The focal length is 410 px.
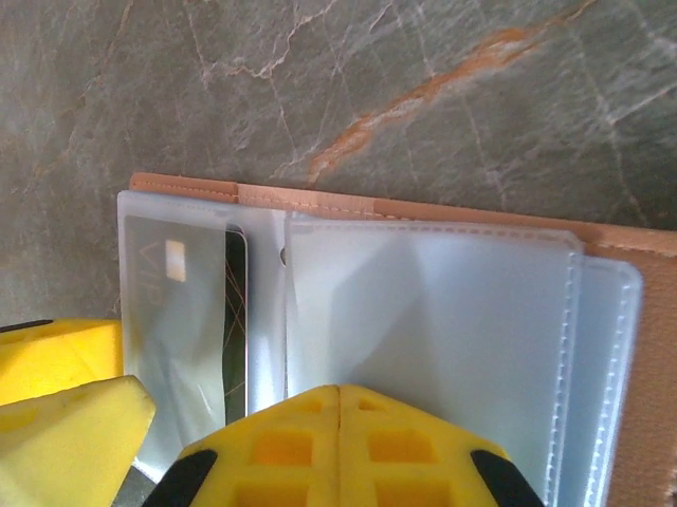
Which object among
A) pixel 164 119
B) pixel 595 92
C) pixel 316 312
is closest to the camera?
pixel 595 92

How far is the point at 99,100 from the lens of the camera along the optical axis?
161mm

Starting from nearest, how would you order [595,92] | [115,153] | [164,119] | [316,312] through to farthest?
[595,92] → [316,312] → [164,119] → [115,153]

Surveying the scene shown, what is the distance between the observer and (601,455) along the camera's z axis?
66 mm

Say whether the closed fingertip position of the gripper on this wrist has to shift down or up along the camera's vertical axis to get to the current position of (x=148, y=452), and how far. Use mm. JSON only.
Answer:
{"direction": "down", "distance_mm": 35}

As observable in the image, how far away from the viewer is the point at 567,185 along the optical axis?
66 mm

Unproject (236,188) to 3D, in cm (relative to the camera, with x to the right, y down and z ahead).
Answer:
(-3.0, -1.7, 11.5)

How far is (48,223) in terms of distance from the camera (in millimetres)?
211

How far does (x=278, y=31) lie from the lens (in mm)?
100

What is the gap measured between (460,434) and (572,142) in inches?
2.00

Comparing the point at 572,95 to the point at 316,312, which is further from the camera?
the point at 316,312

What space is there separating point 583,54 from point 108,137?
0.161 m

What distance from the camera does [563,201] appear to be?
0.218 ft

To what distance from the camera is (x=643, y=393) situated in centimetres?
6.2

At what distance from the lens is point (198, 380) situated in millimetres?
118

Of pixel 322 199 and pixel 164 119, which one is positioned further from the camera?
pixel 164 119

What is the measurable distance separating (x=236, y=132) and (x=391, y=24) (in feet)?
0.170

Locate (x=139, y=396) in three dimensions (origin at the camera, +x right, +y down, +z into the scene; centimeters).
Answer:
(-5.8, 4.2, 11.7)

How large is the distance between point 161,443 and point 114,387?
3.6cm

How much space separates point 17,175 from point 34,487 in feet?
0.678

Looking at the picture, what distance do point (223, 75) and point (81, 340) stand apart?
107 mm

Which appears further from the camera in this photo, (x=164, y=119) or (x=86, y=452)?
(x=164, y=119)

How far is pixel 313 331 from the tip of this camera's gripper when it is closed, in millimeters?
18

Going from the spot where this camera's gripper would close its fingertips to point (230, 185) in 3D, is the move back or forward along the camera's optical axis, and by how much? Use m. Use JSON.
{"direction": "forward", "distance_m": 0.023}

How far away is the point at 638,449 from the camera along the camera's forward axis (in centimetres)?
6.3

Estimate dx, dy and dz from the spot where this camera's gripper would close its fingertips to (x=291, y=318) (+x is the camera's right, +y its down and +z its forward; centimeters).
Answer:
(-1.3, -1.9, 0.4)

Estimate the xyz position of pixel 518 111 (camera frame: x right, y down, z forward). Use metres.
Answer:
(0.030, -0.023, 0.069)
